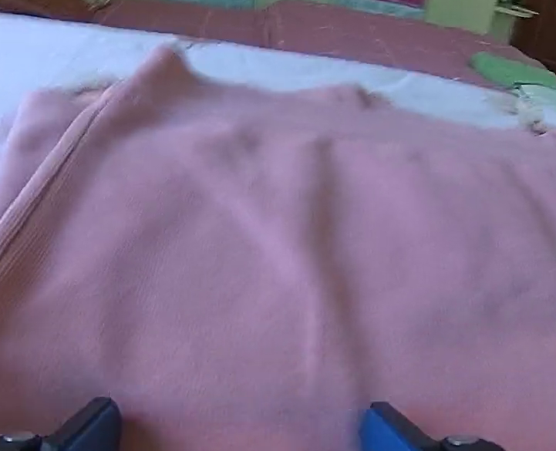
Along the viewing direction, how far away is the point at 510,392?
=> 17.0 centimeters.
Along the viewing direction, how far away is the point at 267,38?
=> 151.9 centimeters.
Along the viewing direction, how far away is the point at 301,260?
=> 21.4 centimeters.
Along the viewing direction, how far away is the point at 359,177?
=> 26.9 centimeters.
